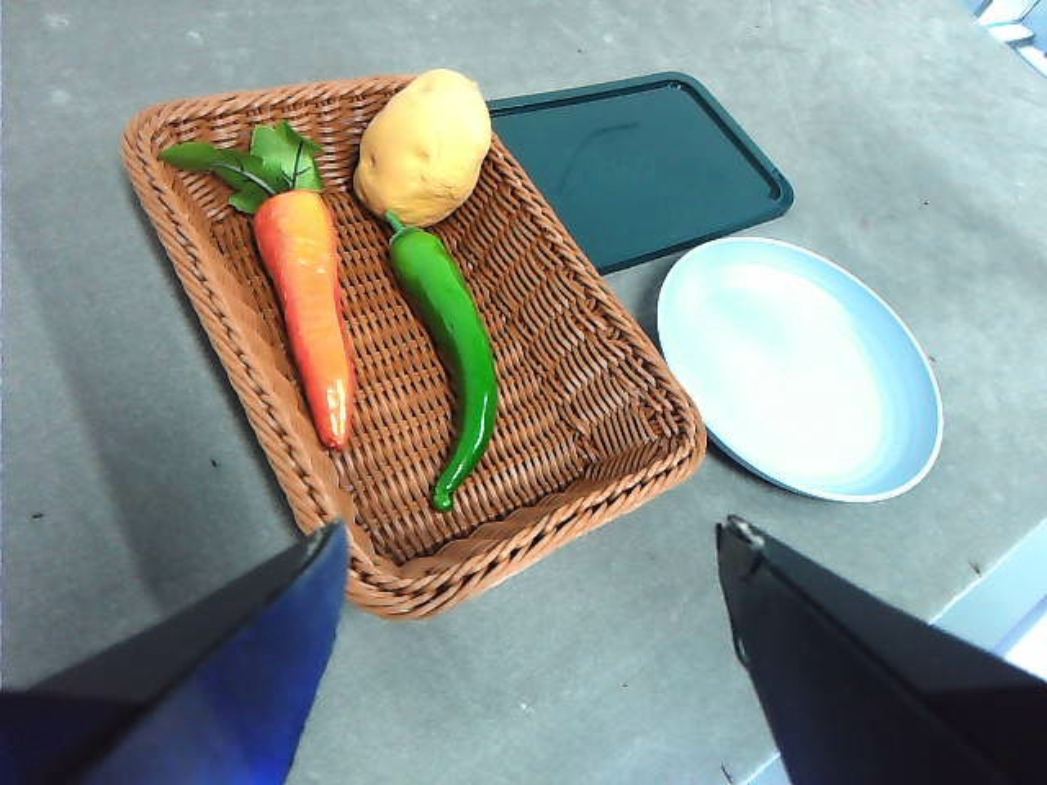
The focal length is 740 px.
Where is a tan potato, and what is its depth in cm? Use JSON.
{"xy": [426, 148], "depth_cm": 39.9}
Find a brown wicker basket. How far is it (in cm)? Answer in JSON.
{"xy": [229, 337], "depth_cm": 32.2}
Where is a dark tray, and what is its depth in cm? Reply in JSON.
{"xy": [647, 159], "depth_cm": 57.0}
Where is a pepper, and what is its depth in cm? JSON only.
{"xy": [447, 344], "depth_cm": 38.8}
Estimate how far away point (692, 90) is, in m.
0.634
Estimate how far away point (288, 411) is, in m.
0.317
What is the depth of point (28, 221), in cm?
39.5
